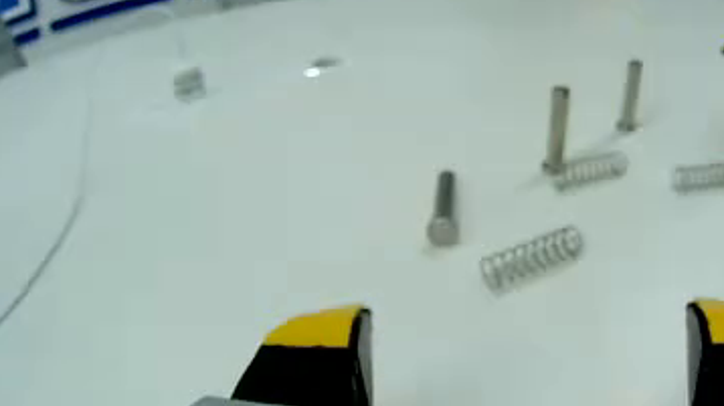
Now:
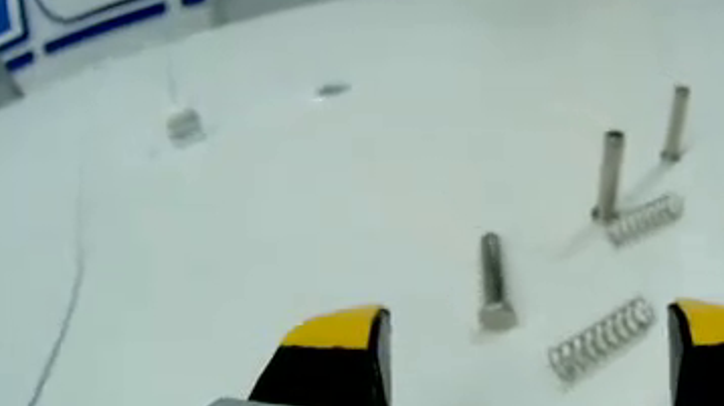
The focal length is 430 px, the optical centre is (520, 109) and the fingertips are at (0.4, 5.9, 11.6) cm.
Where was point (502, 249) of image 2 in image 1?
[455, 184]
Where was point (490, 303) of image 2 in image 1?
[437, 218]
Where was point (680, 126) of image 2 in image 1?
[635, 99]
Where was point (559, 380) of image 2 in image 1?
[489, 288]
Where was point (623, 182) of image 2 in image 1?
[571, 137]
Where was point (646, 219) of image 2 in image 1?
[591, 172]
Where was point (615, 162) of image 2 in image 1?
[563, 117]
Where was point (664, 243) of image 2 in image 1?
[606, 193]
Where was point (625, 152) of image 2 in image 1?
[571, 106]
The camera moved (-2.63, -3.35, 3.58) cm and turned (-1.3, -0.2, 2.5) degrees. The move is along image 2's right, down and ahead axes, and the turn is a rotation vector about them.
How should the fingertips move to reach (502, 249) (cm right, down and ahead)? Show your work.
In image 1: (455, 184)
Lens distortion: small
Without the rotation = (455, 184) rotated by (1.3, 0.2, -2.5) degrees = (460, 177)
Disparity in y = 177 - 249 = -72 px
Pixels from centre = 177 - 109 = 68 px
Depth = (focal length × move down - pixels from centre × move ahead) / disparity = (430 × (-3.35) - 68 × 3.58) / (-72) = (-1440.5 - 243.44) / (-72) = -1683.94 / (-72) = 23.4 cm
Right of the camera ≈ -1.0 cm
Down from the camera ≈ 7.9 cm
Offset = (right, down, depth) - fingertips = (-1.0, 7.9, 23.4) - (0.4, 5.9, 11.6) = (-1.4, 2.0, 11.8) cm
Would the fingertips close on that exact spot? no
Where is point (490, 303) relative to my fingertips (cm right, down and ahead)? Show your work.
In image 1: (437, 218)
Lens distortion: too large to triangulate
Depth by eye ≈ 17.4 cm
Right of the camera ≈ -1.3 cm
Down from the camera ≈ 8.5 cm
Offset = (right, down, depth) - fingertips = (-1.3, 8.5, 17.4) - (0.4, 5.9, 11.6) = (-1.7, 2.6, 5.8) cm
Would the fingertips close on that exact spot? no
